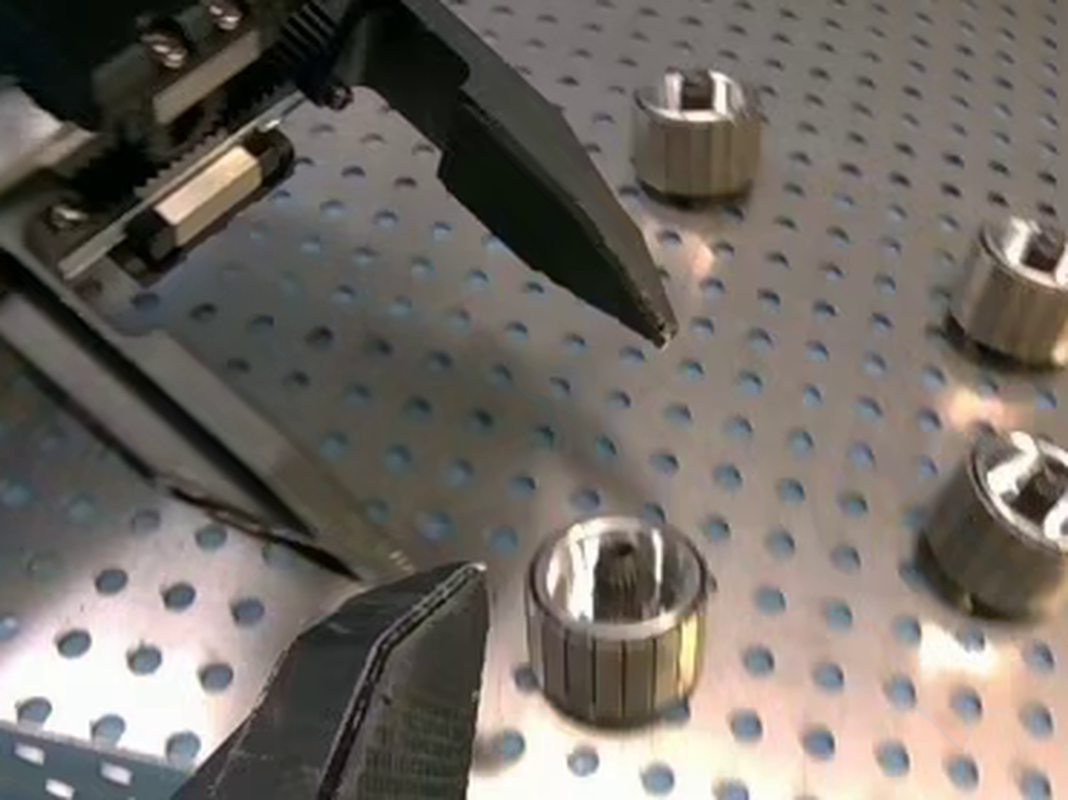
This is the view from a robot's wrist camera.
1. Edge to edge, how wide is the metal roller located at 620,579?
Approx. 3.3 cm
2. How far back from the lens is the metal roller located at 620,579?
Approx. 22.1 cm
